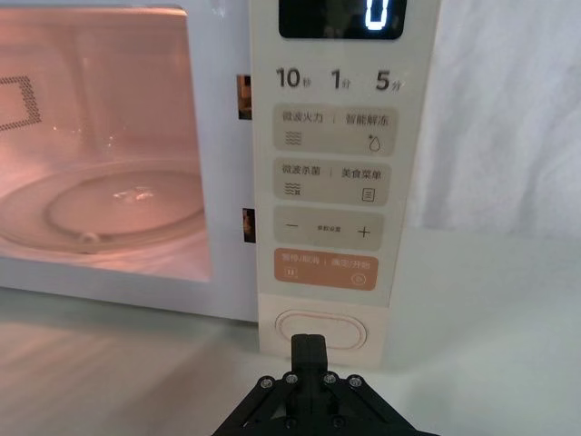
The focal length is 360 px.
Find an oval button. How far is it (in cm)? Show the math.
Position in the image: (343, 331)
Edges: (276, 324), (365, 335)
Size in pixels = sqrt((365 - 276)**2 + (335 - 324)**2) = 90 px
Physical size ~ 5.7 cm
Depth = focal length * physical size / size in pixels = 360 * 5.7 / 90 = 22.8 cm
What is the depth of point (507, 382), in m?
0.246
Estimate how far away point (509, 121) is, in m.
0.456
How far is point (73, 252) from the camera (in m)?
0.290
